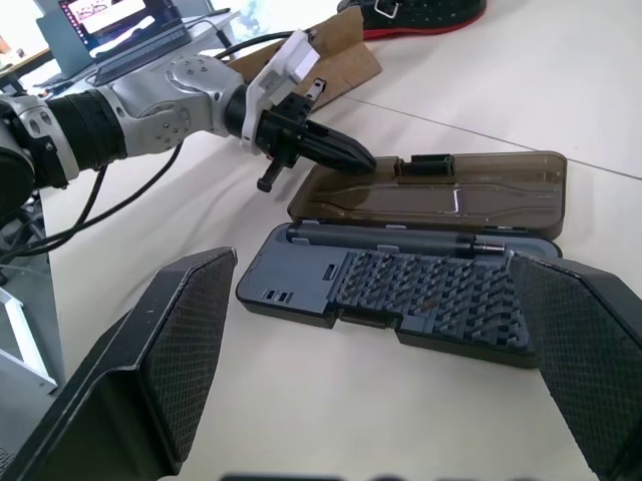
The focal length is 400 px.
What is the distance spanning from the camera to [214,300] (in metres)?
0.086

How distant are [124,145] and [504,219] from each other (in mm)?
294

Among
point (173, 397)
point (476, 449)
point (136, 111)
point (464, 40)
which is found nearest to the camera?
point (173, 397)

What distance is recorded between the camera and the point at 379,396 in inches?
8.53

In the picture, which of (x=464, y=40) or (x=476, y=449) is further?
(x=464, y=40)

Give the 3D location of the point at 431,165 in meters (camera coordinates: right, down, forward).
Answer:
(0.093, -0.060, 0.320)

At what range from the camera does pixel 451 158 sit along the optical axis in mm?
315

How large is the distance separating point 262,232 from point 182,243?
3.47 inches

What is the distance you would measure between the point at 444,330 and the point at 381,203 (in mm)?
129

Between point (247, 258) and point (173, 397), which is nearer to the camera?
point (173, 397)

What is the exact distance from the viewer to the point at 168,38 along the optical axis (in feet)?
3.979

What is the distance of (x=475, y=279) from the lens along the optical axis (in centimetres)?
23.5

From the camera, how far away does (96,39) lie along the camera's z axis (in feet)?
4.128

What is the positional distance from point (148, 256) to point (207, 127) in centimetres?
13.8

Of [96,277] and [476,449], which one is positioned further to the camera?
[96,277]

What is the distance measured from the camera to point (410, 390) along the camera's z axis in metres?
0.214

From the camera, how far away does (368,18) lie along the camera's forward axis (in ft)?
1.803

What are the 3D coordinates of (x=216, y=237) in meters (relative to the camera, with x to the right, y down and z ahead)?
(-0.093, -0.002, 0.371)

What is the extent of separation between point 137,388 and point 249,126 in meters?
0.303

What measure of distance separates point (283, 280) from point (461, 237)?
0.124 meters

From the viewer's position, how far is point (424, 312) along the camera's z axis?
0.229 metres

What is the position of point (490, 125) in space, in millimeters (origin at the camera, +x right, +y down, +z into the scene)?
(155, -102, 351)

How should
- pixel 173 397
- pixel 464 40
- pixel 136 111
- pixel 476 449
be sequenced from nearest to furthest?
pixel 173 397, pixel 476 449, pixel 136 111, pixel 464 40
